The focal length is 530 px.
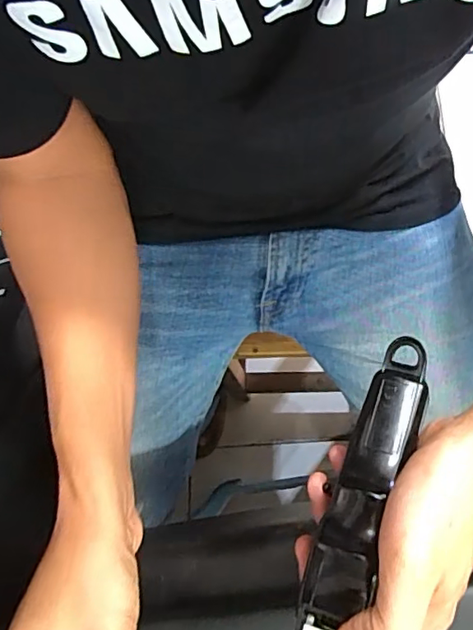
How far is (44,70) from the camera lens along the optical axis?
31.9cm

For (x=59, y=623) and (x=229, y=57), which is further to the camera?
(x=59, y=623)

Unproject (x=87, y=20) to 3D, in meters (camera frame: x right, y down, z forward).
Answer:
(-0.072, -0.149, 0.275)

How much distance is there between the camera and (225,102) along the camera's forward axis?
32.9cm

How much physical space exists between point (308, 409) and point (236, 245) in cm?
65.4

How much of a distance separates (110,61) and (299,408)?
868 mm

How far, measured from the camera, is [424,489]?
23.5cm

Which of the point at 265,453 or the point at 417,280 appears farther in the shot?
the point at 265,453

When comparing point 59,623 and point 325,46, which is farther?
point 59,623

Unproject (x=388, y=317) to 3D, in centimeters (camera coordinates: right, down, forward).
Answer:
(14.9, 0.0, 49.5)

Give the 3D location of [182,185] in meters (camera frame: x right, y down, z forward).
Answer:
(-0.042, -0.114, 0.467)

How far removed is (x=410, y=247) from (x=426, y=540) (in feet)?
1.072

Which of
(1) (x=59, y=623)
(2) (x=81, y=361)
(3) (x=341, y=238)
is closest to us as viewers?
(1) (x=59, y=623)

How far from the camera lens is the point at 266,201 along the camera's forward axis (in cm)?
45.8

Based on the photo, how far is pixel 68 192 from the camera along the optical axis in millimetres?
409

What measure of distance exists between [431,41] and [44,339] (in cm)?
31.3

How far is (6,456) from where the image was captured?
1.920ft

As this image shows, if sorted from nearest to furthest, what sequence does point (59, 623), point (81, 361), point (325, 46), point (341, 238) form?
1. point (325, 46)
2. point (59, 623)
3. point (81, 361)
4. point (341, 238)

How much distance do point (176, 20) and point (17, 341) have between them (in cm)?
44.4

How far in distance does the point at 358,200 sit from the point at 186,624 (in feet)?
1.219

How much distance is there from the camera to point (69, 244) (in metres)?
0.404

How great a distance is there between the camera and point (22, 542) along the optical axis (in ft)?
1.912

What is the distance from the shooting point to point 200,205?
48.4 centimetres
